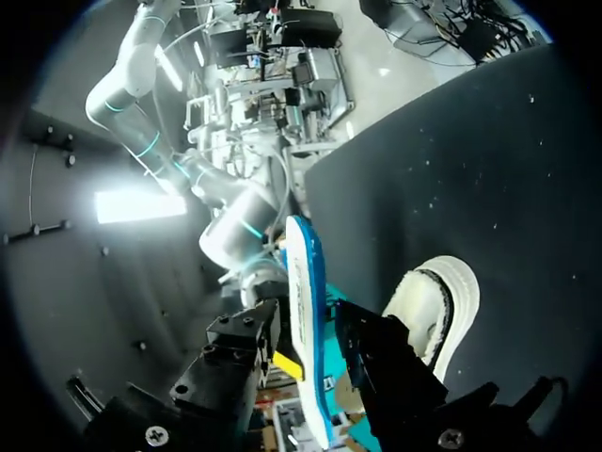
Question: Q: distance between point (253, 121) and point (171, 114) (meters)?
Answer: 2.114 m

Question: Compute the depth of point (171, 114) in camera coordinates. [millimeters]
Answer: 3093 mm

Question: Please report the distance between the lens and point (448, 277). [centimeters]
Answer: 12.8 cm

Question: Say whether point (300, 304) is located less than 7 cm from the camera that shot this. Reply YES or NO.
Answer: NO

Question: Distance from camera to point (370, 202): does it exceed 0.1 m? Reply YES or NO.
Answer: YES

